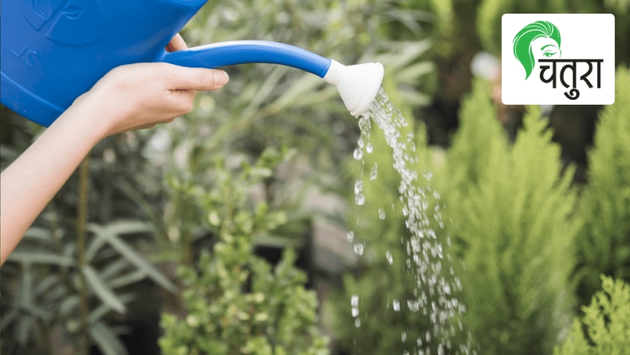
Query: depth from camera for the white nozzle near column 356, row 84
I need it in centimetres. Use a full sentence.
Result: Relative to the camera, the white nozzle near column 356, row 84 sits at a depth of 86.2 cm.
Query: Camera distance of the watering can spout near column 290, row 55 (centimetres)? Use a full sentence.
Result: Measured from the camera, the watering can spout near column 290, row 55 is 85.0 cm away.
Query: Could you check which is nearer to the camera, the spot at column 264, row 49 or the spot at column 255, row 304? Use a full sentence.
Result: In this photo, of the spot at column 264, row 49 and the spot at column 255, row 304, the one closer to the camera is the spot at column 264, row 49.
